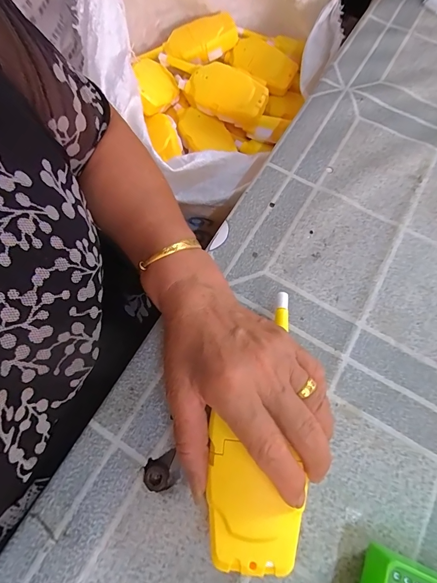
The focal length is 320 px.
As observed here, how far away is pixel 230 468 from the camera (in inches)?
7.98

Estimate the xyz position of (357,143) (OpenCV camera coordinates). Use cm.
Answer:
(14.0, -14.9, 30.6)

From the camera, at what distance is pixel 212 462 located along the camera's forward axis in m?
0.206

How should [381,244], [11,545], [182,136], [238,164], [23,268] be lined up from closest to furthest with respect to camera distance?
[23,268]
[11,545]
[381,244]
[238,164]
[182,136]

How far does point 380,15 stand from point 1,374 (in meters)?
0.490

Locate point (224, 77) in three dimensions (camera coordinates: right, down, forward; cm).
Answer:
(0.9, -27.9, 40.3)

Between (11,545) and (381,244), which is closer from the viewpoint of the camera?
(11,545)

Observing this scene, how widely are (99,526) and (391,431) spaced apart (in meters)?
0.207

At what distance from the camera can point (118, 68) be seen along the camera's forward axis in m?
0.338

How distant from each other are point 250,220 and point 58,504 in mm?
255

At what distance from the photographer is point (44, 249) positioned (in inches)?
7.27

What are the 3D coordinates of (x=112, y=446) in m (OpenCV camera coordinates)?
(-0.073, 0.108, 0.240)

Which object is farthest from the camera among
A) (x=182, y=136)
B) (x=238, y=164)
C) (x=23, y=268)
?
(x=182, y=136)

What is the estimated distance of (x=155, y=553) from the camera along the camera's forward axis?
8.74 inches

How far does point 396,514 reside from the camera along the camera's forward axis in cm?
21.6

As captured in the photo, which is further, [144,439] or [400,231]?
[400,231]

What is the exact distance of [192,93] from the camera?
42.0 cm

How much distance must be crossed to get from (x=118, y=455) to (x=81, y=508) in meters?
0.037

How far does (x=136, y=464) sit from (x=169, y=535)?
48mm

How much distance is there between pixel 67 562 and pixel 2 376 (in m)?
0.133

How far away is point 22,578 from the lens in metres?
0.220

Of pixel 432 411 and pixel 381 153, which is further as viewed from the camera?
pixel 381 153

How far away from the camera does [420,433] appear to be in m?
0.228
